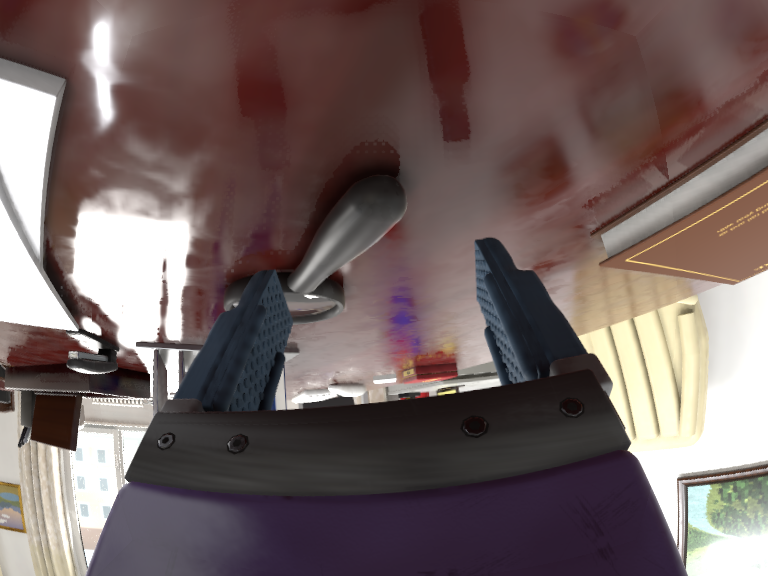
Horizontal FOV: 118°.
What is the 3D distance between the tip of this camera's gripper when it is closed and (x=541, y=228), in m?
0.105

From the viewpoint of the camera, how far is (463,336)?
488mm

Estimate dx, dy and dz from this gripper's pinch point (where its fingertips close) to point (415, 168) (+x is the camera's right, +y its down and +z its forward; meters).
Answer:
(0.015, -0.044, -0.017)

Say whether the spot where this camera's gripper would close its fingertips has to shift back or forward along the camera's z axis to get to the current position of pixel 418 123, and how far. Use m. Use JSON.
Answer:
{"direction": "back", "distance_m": 0.041}

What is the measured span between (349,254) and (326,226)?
0.019 metres

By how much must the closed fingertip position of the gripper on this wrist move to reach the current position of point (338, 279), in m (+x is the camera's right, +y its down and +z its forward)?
(-0.027, -0.004, 0.087)

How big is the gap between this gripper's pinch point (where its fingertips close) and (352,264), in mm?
69

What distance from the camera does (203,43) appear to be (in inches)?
2.83

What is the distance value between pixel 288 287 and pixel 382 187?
4.16 inches

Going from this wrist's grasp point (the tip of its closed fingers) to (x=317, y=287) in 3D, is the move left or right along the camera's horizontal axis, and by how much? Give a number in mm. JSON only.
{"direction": "left", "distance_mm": 37}

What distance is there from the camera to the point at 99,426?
300.9 centimetres

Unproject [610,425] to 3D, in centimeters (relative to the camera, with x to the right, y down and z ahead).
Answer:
(3.8, 2.3, 5.2)

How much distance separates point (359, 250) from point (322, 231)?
0.72 inches

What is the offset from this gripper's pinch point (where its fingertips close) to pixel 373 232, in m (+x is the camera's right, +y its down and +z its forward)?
(-0.002, -0.020, -0.008)

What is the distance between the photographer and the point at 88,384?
0.447 m

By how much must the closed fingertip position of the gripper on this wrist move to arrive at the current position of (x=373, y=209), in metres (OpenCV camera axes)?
(-0.001, -0.026, -0.023)

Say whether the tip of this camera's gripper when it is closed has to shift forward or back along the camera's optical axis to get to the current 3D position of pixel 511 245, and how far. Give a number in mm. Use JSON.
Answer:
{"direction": "forward", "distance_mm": 61}

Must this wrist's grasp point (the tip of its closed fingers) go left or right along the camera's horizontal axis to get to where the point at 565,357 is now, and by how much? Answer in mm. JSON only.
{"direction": "right", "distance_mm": 45}

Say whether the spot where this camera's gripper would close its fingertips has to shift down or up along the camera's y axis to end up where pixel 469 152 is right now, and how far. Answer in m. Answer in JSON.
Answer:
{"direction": "up", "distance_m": 0.048}

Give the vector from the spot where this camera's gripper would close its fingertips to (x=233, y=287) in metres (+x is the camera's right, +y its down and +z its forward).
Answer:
(-0.091, 0.002, 0.064)
